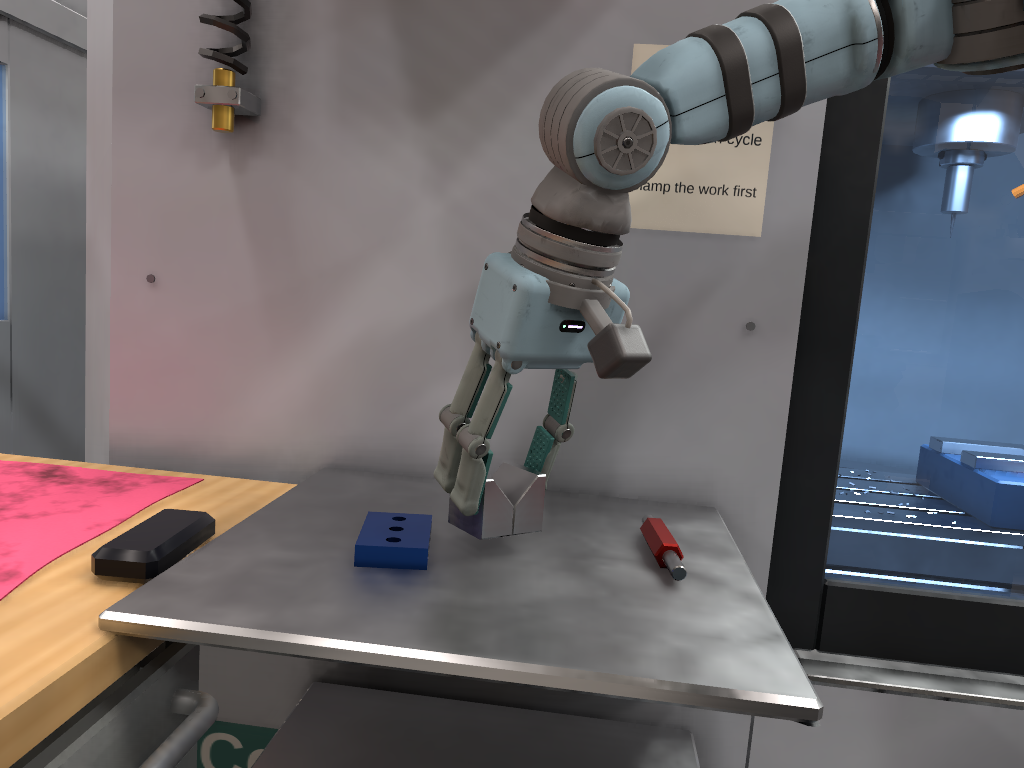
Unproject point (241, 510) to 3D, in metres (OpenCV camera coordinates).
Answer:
(-0.211, 0.099, 0.606)

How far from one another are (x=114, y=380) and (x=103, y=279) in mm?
99

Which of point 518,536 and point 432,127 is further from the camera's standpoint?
point 432,127

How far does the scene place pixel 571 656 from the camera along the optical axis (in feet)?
1.27

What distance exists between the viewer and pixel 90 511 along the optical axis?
573mm

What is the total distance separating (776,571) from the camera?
0.72 m

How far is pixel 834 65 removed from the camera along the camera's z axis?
0.44 meters

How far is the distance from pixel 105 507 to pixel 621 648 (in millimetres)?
408

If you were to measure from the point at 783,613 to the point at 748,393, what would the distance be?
0.22 m

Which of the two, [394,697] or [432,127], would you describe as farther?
[394,697]

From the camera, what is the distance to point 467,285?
686mm

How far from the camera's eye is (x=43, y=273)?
6.155 ft

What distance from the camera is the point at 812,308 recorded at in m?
0.69

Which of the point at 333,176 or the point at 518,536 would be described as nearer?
the point at 518,536

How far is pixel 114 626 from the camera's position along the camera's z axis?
1.295ft

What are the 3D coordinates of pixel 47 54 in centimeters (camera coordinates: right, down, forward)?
(-108.9, -77.3, 182.5)

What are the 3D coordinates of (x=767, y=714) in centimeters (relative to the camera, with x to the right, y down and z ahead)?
(11.9, 15.4, 36.3)

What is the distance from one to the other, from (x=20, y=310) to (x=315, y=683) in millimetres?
1507

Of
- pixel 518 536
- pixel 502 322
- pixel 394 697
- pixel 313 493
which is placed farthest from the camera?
pixel 394 697

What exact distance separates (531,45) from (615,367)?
36.5 cm

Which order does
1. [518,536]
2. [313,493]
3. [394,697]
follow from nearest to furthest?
[518,536] < [313,493] < [394,697]

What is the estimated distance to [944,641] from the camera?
713 millimetres

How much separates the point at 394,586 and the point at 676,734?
0.38m
